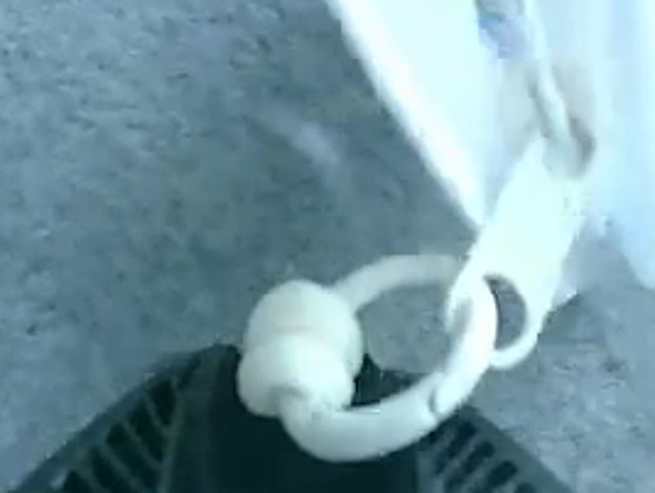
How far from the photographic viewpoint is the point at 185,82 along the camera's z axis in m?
0.31

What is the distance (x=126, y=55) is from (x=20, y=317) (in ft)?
0.28

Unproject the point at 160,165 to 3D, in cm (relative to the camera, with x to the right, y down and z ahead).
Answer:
(-4.3, -2.1, 28.8)

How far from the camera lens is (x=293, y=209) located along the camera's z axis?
28.7cm

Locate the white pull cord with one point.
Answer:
(334, 405)

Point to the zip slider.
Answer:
(518, 231)

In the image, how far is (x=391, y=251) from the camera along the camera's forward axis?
0.932ft

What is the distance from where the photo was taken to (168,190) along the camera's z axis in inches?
11.18

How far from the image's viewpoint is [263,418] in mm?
111

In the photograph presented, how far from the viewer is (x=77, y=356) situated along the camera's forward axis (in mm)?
255

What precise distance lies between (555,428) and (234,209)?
9.6 centimetres

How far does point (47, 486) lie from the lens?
9.5cm

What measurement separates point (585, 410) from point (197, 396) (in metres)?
0.18

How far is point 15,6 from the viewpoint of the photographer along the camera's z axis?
0.31 meters

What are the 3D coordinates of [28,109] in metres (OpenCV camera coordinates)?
(-0.078, -0.036, 0.291)

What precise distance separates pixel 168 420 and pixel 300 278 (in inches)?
6.68
